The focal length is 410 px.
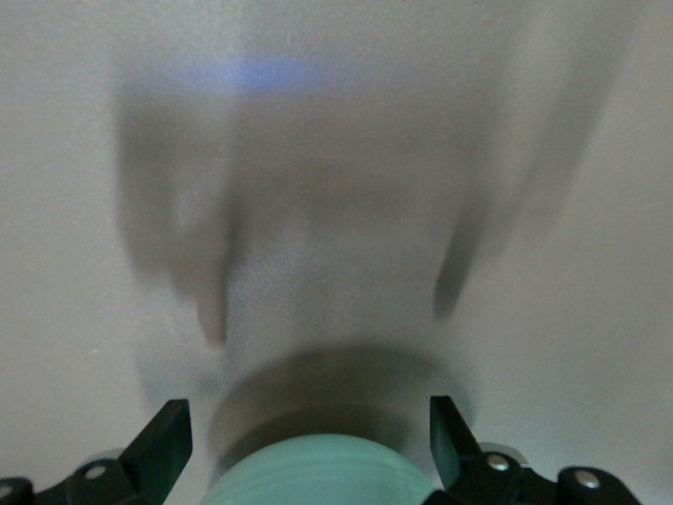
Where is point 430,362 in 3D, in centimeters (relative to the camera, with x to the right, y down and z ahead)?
(4.0, 4.8, 18.0)

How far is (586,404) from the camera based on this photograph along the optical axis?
0.20 metres

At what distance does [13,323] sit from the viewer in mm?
151

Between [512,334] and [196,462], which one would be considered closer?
[512,334]

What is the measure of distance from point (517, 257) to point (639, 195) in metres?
0.05

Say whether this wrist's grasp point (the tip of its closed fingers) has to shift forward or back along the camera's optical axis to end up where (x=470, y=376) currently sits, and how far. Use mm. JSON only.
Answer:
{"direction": "forward", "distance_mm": 22}

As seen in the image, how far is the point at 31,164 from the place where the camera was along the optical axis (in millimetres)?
124

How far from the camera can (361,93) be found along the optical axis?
124mm

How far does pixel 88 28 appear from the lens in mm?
109

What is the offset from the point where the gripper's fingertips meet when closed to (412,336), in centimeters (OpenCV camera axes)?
(4.2, -2.5, 0.8)

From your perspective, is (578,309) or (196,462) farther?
(196,462)

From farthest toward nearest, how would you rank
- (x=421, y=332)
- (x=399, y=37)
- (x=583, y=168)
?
(x=421, y=332) > (x=583, y=168) > (x=399, y=37)

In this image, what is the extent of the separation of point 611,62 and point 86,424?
0.25 metres

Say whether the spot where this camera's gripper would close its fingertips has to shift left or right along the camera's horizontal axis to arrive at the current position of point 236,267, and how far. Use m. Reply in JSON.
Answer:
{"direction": "left", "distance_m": 0.027}

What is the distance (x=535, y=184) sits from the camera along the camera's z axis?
0.14 meters

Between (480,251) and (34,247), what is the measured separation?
15.9 centimetres

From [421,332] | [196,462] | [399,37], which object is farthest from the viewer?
[196,462]

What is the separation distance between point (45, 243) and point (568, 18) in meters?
0.18

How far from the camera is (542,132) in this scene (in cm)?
13.5

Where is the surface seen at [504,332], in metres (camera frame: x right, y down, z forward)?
(0.071, 0.034, 0.176)

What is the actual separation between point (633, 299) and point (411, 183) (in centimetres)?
11.6

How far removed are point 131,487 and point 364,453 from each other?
9.4 centimetres

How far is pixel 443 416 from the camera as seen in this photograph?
0.429 feet

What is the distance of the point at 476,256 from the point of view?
0.16 meters

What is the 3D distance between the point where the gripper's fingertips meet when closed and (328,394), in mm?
20

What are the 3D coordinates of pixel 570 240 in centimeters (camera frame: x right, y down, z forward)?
(9.0, -0.5, 15.6)
